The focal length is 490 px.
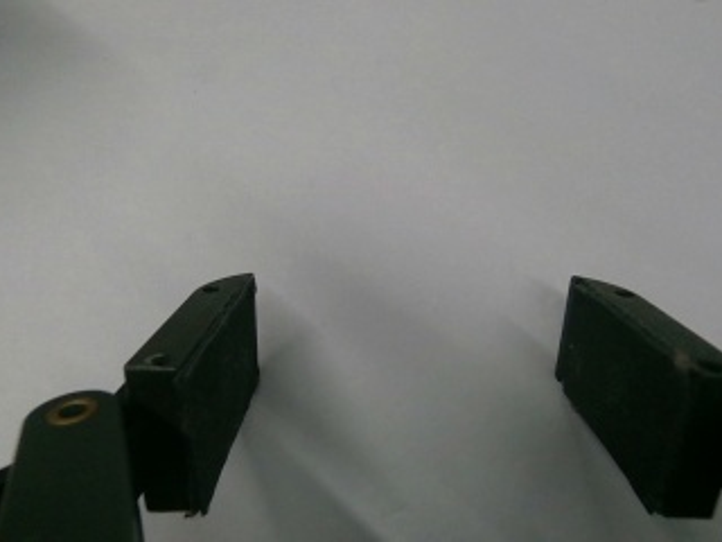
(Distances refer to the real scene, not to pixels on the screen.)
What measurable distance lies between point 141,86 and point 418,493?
13.9cm

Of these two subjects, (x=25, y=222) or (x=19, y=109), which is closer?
(x=25, y=222)

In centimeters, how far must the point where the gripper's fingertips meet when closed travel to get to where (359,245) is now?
1.8

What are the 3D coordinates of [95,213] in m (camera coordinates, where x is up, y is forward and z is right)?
(0.015, 0.126, -0.069)

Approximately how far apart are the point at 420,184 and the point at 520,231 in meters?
0.028

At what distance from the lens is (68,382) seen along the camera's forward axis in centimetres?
10.3

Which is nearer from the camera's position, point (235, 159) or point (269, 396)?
point (269, 396)

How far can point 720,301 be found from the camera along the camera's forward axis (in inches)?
4.43

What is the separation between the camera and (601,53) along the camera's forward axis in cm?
15.8

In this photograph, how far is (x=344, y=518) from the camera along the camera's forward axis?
3.55 inches

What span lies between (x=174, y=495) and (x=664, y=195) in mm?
132

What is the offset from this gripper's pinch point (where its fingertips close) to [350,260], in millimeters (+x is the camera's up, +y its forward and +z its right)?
(9, 6, -11)

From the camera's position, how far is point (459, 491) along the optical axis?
93mm

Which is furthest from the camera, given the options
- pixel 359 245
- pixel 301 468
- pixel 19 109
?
pixel 19 109

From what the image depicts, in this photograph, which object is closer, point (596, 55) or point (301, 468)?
point (301, 468)

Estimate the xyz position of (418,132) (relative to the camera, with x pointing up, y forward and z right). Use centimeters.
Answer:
(4.0, 14.0, 1.6)

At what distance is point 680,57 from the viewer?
15.7 centimetres

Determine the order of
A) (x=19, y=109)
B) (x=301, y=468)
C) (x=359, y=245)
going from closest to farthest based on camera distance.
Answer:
(x=301, y=468) < (x=359, y=245) < (x=19, y=109)

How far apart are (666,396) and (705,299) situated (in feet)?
0.208

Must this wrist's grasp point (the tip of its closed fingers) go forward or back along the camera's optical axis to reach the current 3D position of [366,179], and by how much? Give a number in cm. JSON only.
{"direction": "forward", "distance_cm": 1.9}

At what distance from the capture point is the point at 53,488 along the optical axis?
4.5 centimetres

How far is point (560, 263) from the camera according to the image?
118 millimetres

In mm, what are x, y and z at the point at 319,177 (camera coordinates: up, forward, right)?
(25, 132, -11)

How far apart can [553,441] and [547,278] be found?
0.037 m

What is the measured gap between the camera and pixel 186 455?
60mm

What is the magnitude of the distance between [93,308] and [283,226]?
4.8 centimetres

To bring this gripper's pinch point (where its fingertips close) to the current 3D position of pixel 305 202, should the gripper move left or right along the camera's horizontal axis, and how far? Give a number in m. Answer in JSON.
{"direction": "left", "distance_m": 0.023}
